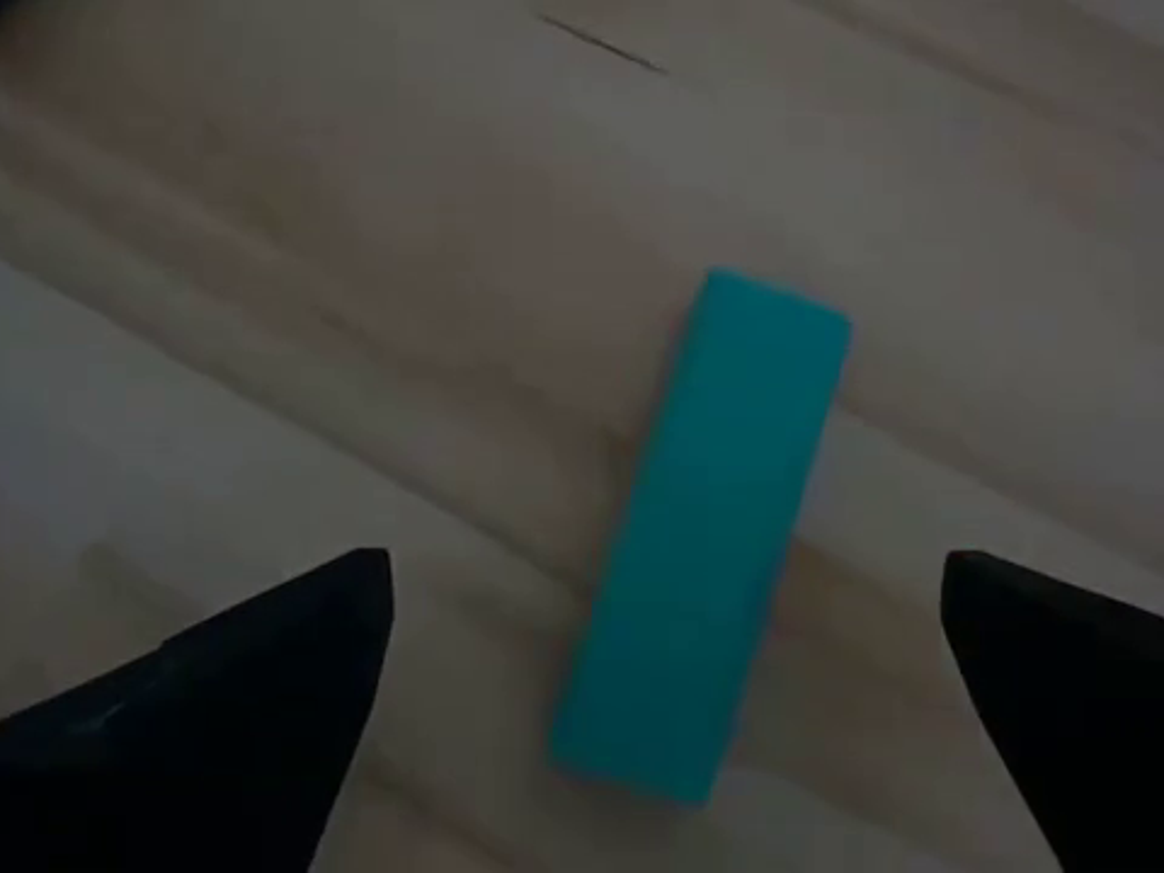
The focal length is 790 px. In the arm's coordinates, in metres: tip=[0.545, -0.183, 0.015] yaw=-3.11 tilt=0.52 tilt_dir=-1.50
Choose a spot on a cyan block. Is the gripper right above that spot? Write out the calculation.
Cyan block: at (704, 529)
Spot straight below the gripper: (671, 574)
Gap right in the image ≈ 0.004 m
Gap up in the image ≈ 0.006 m
Image right, in the arm's axes = (cos(yaw), sin(yaw)) = (cos(-3.11), sin(-3.11)) = (-1.000, -0.032)
Image up, in the arm's axes = (-sin(yaw), cos(yaw)) = (0.032, -1.000)
Move = gap right × image right + gap up × image up = 0.004 × (-1.000, -0.032) + 0.006 × (0.032, -1.000) = (-0.004, -0.006) m
Target = tip + move = (0.545, -0.183) + (-0.004, -0.006) = (0.541, -0.189) m
Length of the move = √((-0.004)² + (-0.006)²) = 0.007 m
Lined up (within 0.02 m)? 0.007 < 0.02, so yes
